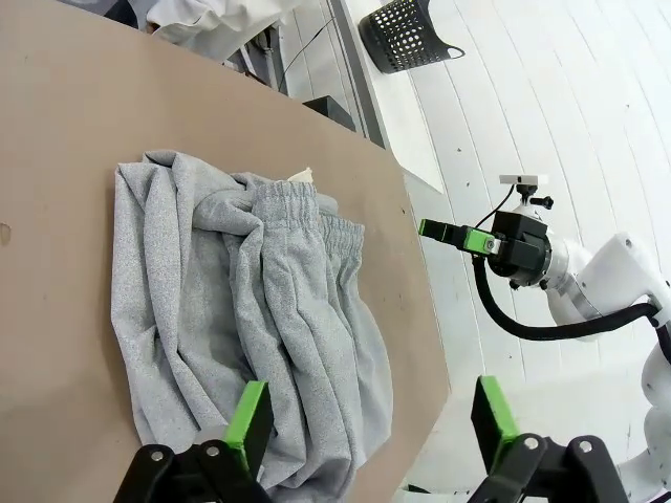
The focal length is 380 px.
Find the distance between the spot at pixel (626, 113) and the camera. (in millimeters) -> 1277 mm
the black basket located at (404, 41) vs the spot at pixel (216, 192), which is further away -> the black basket located at (404, 41)
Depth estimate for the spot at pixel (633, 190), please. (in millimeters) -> 1316 mm
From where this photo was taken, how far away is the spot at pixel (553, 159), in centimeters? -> 146.5 cm
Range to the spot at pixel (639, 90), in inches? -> 48.1 in
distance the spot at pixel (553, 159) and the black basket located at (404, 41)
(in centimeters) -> 99.9 cm
